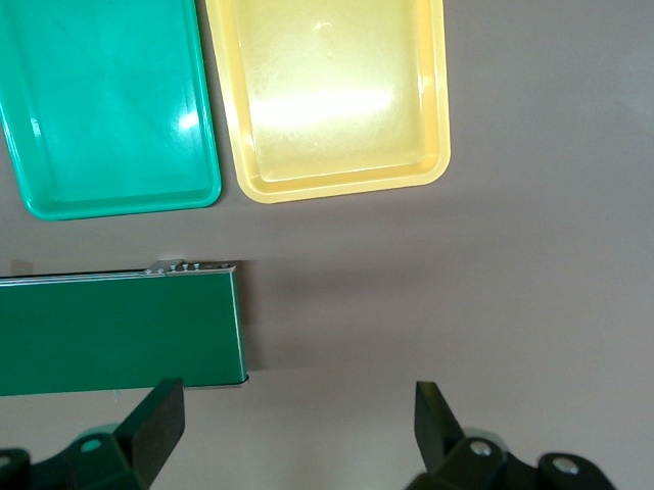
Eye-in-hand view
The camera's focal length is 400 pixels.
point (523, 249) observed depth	54.1 centimetres.
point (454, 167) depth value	51.3 centimetres.
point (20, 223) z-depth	52.4 centimetres.
